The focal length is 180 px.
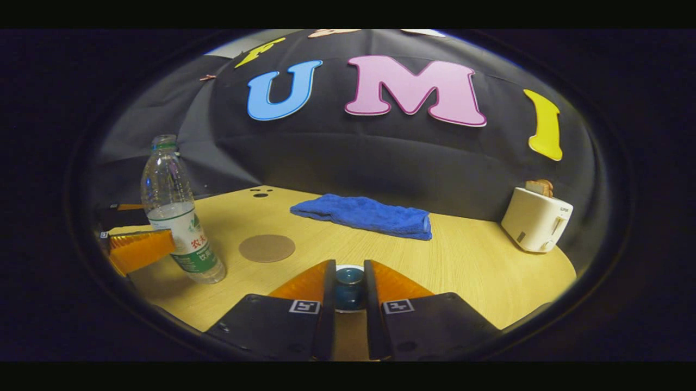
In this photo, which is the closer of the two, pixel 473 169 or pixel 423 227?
pixel 423 227

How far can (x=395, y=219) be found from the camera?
412 millimetres

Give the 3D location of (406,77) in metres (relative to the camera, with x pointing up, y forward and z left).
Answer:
(0.394, 0.352, -0.161)

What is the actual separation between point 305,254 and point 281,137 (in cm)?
48.1

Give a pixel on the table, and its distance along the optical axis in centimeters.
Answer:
(478, 266), 22.8 centimeters

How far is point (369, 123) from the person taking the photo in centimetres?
44.3

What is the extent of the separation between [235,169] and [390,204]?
2.331 ft

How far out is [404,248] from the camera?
1.006 ft

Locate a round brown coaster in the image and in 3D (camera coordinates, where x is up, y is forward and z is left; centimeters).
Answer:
(266, 247), at (-9.6, 27.1, 14.7)

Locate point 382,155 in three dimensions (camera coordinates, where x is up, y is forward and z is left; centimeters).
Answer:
(14.4, 47.3, -9.4)

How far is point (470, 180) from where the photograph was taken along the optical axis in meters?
0.407

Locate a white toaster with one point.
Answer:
(535,219)

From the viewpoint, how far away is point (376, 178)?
0.511 meters

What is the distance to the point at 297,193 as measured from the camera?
0.626 m

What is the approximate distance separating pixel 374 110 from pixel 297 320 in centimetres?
50.7

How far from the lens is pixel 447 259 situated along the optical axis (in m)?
0.262

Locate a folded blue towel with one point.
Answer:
[365,216]

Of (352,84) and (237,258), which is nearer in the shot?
(237,258)

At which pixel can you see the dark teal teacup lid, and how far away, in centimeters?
(349, 279), 11.9 centimeters

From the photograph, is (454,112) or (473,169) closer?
(454,112)

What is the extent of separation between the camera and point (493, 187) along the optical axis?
15.14 inches

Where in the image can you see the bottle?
[178,217]

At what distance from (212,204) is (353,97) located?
60.8cm
